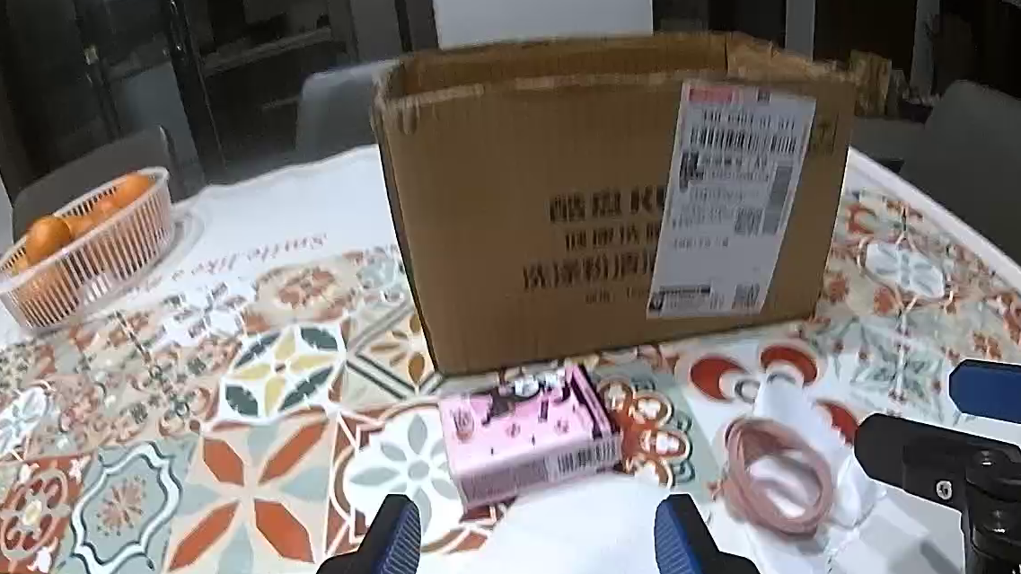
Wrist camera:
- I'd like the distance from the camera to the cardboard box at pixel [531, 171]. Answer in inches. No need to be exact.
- 9 inches.
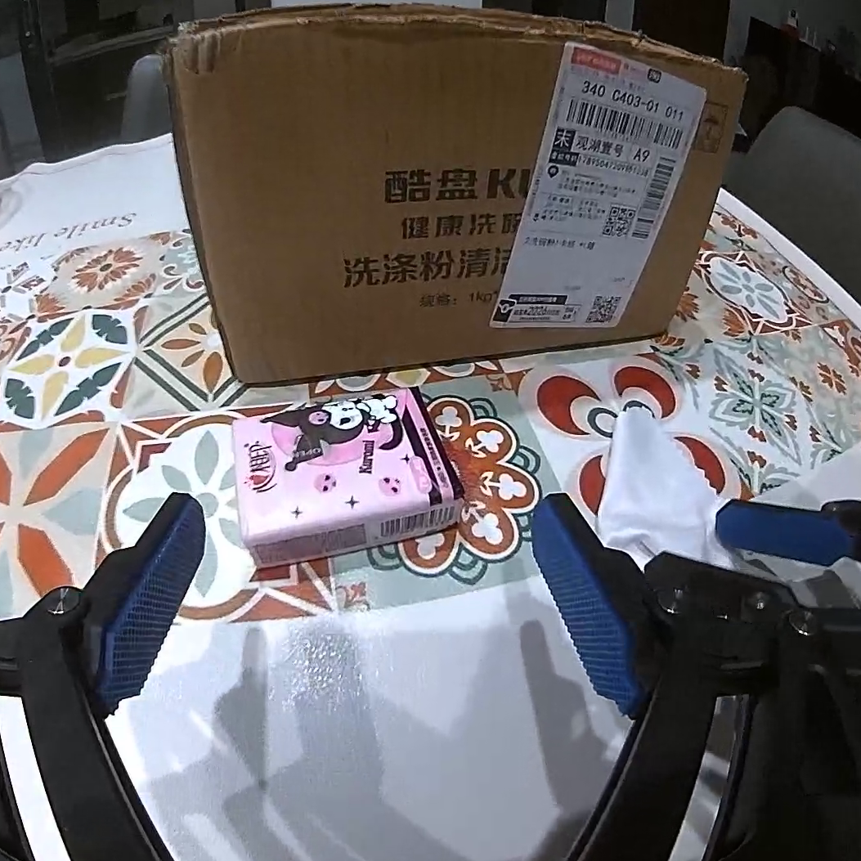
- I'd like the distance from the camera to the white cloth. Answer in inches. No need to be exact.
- 7 inches.
